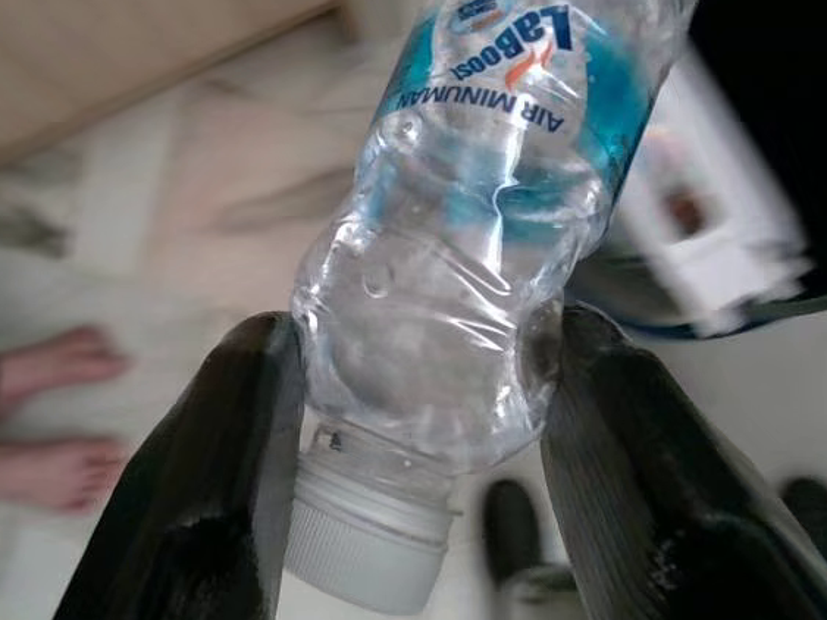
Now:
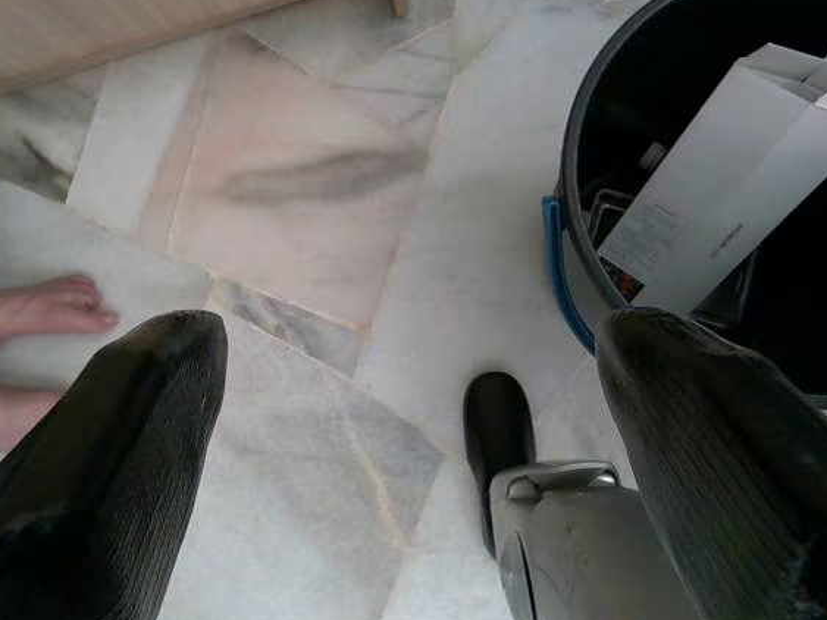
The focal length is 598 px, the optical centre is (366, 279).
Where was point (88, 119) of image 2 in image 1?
[78, 179]
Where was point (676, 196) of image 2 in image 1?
hidden
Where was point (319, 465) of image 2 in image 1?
hidden
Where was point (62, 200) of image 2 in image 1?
[61, 258]
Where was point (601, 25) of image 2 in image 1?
hidden
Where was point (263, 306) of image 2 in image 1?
hidden
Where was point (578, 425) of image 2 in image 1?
hidden
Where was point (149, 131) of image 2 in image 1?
[136, 181]
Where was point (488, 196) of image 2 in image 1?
hidden
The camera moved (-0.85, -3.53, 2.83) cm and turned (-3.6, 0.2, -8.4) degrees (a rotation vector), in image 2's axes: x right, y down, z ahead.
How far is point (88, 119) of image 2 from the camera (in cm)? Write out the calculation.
Match in image 1: (78, 179)
Lens distortion: small
With the camera's turn undone = (78, 179) rotated by (3.6, -0.2, 8.4) degrees = (92, 98)
Disparity in y = 98 - 119 = -21 px
Pixels from centre = 98 - 279 = -181 px
Depth = (focal length * move down - pixels from centre * move ahead) / disparity = (598 * (-3.53) - (-181) * 2.83) / (-21) = (-2110.94 - (-512.23)) / (-21) = -1598.71 / (-21) = 76.1 cm
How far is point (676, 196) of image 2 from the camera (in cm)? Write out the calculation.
Match in image 1: hidden, so can't triangulate
Estimated depth: about 49.5 cm
